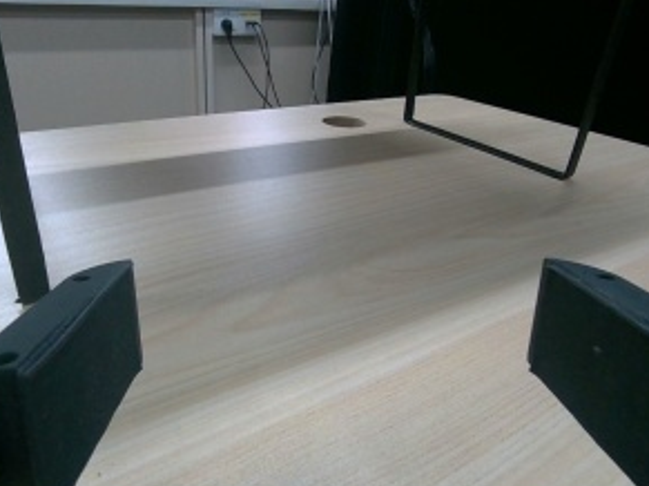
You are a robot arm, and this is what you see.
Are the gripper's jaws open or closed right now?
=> The gripper is open, with a wide gap between its two jaws.
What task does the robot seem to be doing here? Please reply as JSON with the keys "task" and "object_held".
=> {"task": "unclear; the gripper is over a mostly bare table with a black metal frame on it", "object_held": null}
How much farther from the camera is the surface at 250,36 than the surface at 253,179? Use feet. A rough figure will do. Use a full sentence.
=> The extra depth of the surface at 250,36 over the surface at 253,179 is 4 feet.
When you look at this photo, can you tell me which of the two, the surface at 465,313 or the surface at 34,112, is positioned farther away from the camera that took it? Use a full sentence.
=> Depth comparison of the surface at 465,313 and the surface at 34,112: the farther is the surface at 34,112.
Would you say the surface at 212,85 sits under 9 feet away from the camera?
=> yes
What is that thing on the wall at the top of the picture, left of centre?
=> It is a power outlet with dark cables plugged into it.
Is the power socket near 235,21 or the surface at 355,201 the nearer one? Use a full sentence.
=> Out of the power socket near 235,21 and the surface at 355,201, closest to the camera is the surface at 355,201.
